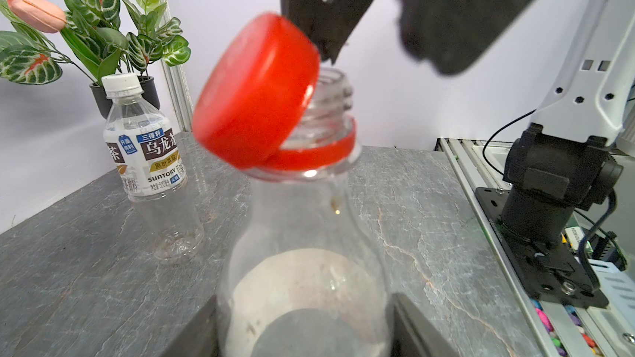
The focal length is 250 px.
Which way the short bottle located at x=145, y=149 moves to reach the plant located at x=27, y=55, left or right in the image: left.
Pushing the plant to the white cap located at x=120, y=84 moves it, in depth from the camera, closer
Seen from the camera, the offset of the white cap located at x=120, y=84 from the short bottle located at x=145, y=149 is 15 millimeters left, 56 millimeters up and 13 millimeters back.
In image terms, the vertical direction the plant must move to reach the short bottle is down.
